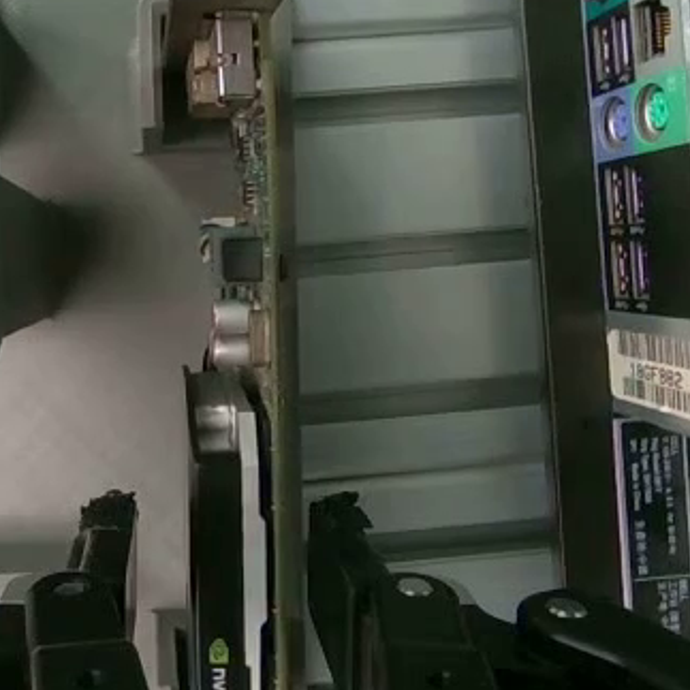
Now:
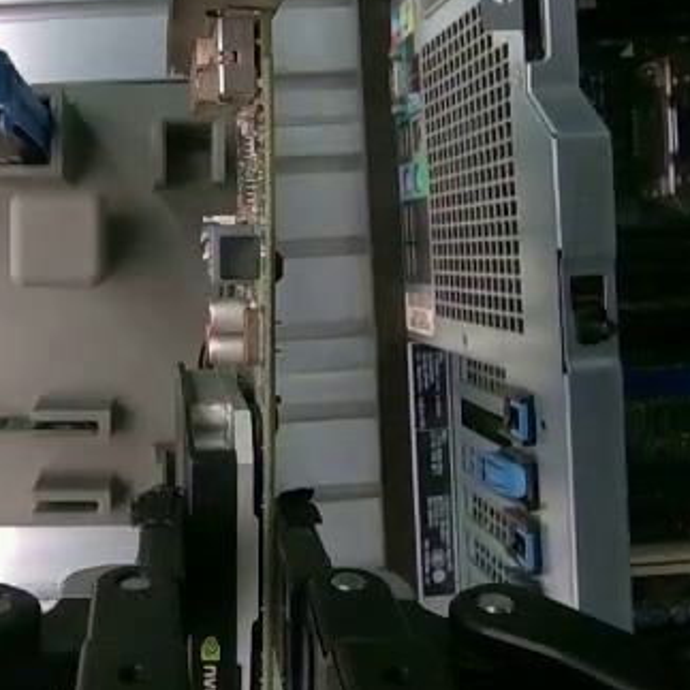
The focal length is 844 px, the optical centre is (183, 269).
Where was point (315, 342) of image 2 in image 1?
[436, 418]
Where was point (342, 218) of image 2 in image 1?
[482, 198]
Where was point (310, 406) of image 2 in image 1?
[436, 530]
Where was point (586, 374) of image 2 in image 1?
out of view
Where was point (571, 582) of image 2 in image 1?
out of view
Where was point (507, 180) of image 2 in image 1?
out of view
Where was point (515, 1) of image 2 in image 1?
out of view
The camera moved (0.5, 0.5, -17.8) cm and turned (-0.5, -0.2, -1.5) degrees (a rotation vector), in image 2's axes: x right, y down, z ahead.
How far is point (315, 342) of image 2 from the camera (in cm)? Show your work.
In image 1: (436, 418)
Lens distortion: small
Without the rotation = (436, 418) rotated by (0.5, 0.2, 1.5) degrees = (435, 417)
Parallax in x = 435 − 315 = 120 px
Pixels from centre = 435 − 183 = 252 px
Depth = (focal length × move right − pixels from centre × move ahead) ÷ parallax = (844 × 0.5 − 252 × (-17.8)) ÷ 120 = (422 − (-4485.6)) ÷ 120 = 4907.6 ÷ 120 = 40.9 cm
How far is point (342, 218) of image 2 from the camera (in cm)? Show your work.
In image 1: (482, 198)
Lens distortion: small
Without the rotation = (482, 198) rotated by (0.5, 0.2, 1.5) degrees = (487, 198)
Parallax in x = 487 − 342 = 145 px
Pixels from centre = 487 − 183 = 304 px
Depth = (focal length × move right − pixels from centre × move ahead) ÷ parallax = (844 × 0.5 − 304 × (-17.8)) ÷ 145 = (422 − (-5411.2)) ÷ 145 = 5833.2 ÷ 145 = 40.2 cm
